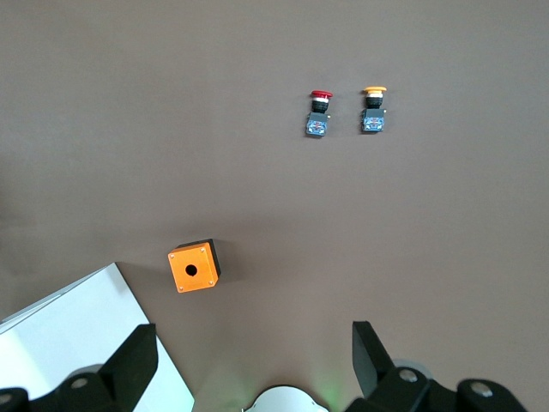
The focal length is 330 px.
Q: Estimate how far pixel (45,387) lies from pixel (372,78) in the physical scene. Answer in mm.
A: About 681 millimeters.
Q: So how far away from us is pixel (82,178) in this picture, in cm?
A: About 65.3 centimeters.
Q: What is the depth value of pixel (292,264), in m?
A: About 0.665 meters.
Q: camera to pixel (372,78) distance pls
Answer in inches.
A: About 23.6 inches.
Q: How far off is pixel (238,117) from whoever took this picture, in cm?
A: About 62.2 centimeters.
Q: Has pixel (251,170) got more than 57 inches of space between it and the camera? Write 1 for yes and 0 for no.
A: 0
